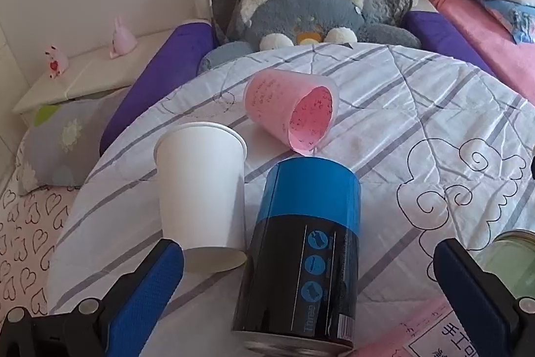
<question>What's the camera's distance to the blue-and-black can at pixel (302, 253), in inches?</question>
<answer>5.6 inches.</answer>
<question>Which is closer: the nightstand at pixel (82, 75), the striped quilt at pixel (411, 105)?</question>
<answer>The striped quilt sits closer.</answer>
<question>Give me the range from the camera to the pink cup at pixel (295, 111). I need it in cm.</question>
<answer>24.8 centimetres from the camera.</answer>
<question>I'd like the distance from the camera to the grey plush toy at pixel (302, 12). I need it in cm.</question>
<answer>Somewhere near 76.7 centimetres.</answer>
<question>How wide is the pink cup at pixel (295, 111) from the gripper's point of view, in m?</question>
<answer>It's about 0.081 metres across.</answer>
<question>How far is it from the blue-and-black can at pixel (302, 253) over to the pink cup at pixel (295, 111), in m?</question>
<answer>About 0.136 metres apart.</answer>
